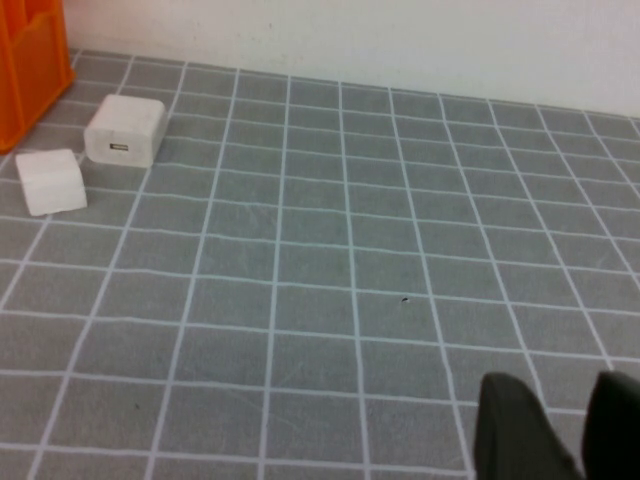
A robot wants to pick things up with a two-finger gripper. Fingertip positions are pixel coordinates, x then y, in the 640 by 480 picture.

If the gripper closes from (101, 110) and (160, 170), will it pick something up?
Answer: Yes

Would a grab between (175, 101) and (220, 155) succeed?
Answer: No

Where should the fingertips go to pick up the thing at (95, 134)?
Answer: [[82, 131], [174, 151]]

